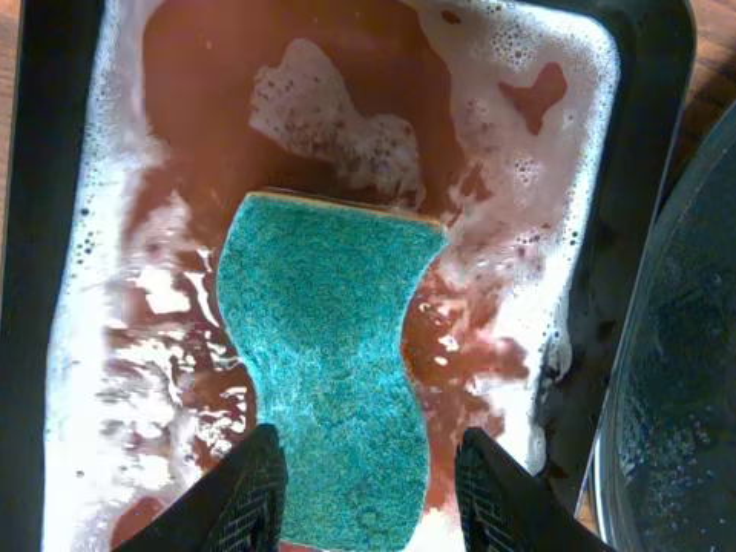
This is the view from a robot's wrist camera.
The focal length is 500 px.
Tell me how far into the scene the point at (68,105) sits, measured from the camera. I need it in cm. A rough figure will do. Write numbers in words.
Sixteen centimetres
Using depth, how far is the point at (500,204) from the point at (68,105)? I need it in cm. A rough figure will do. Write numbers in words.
Fifteen centimetres
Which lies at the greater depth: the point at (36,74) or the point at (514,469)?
The point at (36,74)
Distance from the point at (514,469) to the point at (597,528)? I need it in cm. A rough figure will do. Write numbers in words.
Sixteen centimetres
